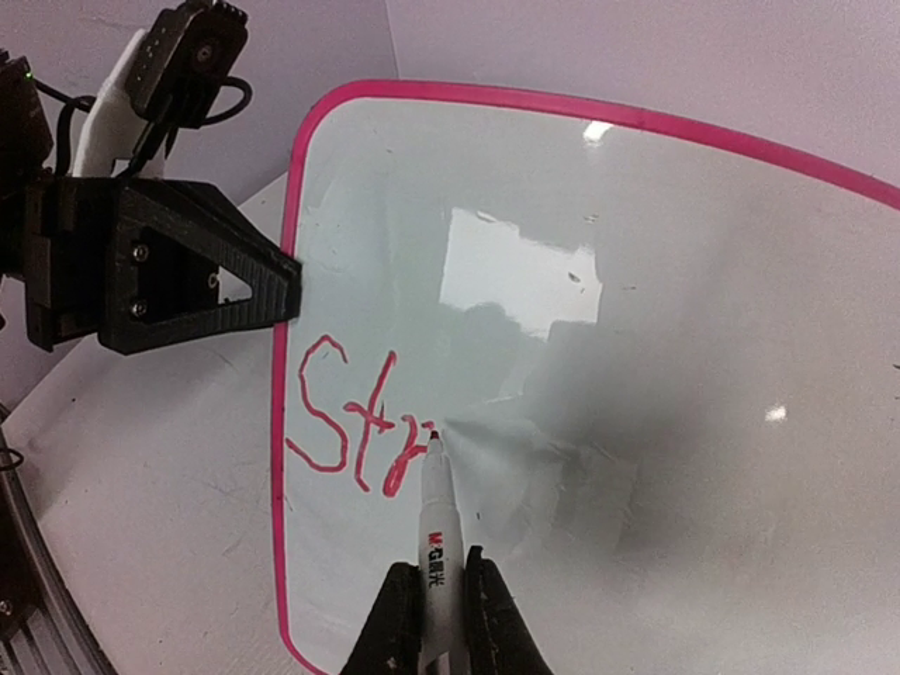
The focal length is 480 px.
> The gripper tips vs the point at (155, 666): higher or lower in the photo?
higher
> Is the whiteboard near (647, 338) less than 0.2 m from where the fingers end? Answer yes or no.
yes
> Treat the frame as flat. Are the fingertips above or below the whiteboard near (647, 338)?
below
